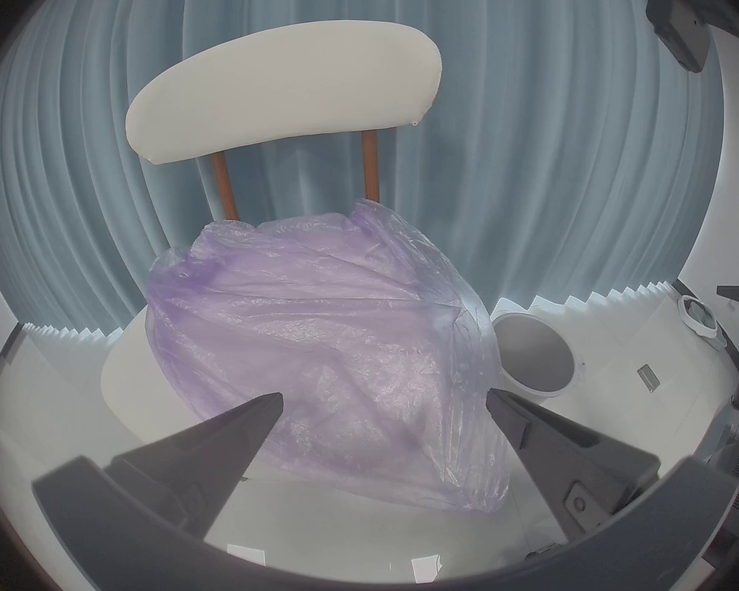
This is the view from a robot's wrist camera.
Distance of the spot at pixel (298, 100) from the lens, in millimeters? approx. 245 mm
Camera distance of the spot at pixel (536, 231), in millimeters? approx. 642 mm
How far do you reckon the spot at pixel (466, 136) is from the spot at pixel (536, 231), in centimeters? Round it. approx. 48 cm
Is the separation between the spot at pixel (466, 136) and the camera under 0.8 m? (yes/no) yes
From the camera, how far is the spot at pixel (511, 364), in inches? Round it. approx. 23 in
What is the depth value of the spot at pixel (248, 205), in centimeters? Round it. approx. 49 cm
